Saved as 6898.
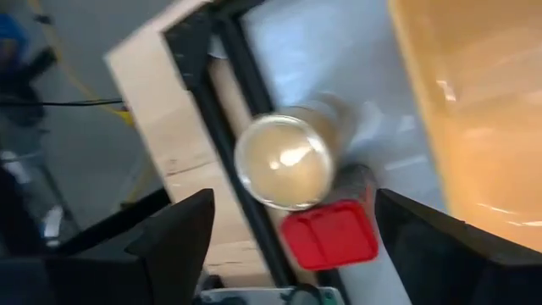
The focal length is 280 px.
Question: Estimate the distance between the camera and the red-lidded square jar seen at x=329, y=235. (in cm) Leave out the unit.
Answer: 18.1

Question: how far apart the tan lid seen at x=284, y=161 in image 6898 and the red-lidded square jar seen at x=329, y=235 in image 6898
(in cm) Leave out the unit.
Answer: 6.3

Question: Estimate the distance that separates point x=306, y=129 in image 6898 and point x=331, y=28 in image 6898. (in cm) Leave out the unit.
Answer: 12.2

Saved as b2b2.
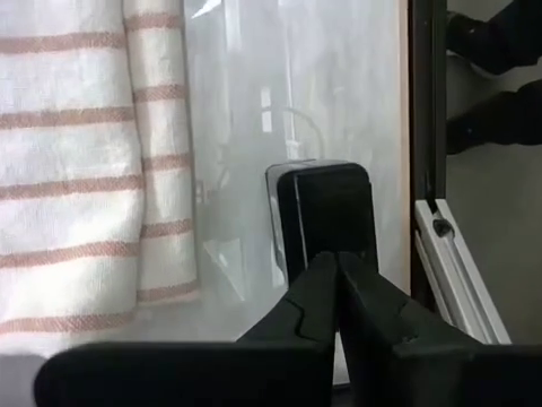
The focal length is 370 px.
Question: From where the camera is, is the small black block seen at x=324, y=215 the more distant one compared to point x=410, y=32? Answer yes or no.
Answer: no

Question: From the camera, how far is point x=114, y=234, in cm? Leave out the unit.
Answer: 17.4

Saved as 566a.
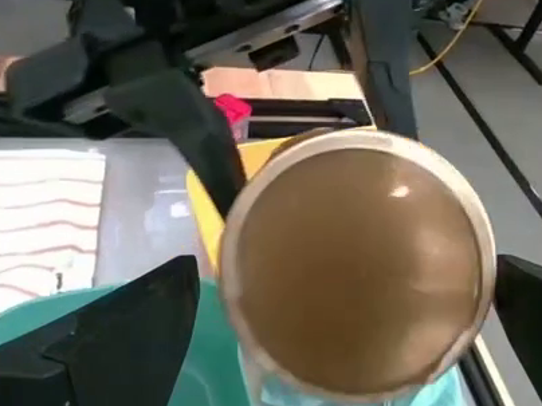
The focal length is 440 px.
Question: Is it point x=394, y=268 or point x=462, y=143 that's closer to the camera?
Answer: point x=394, y=268

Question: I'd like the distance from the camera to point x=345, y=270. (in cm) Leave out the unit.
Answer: 9.8

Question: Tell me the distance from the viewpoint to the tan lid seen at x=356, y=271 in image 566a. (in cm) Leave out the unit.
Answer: 9.7

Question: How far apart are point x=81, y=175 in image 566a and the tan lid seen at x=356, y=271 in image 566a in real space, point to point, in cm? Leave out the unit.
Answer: 50.7

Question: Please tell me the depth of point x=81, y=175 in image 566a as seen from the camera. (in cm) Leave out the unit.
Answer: 53.9

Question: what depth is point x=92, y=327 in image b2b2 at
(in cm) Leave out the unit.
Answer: 16.2

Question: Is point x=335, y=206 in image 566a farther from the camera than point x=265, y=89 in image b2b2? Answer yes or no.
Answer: no

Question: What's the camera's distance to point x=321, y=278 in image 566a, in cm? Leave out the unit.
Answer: 9.9

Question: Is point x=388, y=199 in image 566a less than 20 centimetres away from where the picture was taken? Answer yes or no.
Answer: yes

